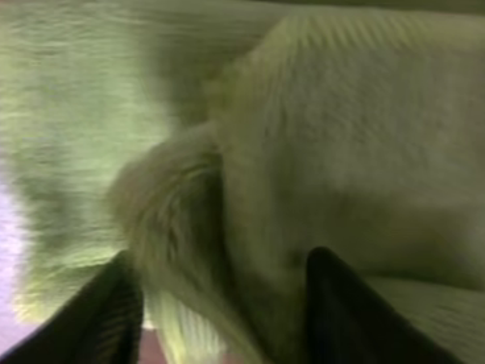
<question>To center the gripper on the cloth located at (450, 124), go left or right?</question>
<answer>I'd say right.</answer>
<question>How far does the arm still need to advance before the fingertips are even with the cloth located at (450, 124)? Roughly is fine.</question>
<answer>3cm.</answer>
